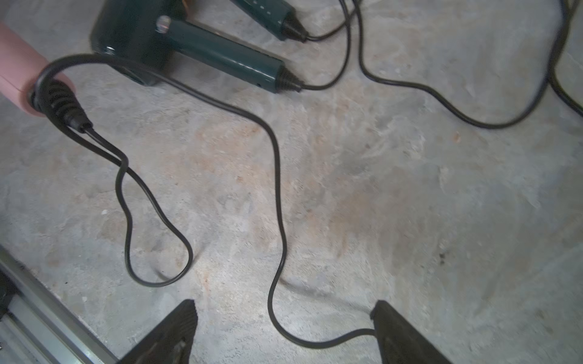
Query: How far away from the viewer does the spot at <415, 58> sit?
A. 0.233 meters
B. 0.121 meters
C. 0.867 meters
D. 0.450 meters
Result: A.
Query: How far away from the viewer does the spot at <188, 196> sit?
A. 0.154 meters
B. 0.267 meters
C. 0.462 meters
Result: B.
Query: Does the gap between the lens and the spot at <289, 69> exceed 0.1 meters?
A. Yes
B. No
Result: A.
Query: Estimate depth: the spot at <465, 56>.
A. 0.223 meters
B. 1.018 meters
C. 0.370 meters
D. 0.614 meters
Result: A.
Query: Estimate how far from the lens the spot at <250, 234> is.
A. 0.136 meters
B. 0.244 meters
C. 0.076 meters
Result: B.
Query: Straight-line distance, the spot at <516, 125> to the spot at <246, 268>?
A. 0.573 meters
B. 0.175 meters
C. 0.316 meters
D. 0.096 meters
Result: C.
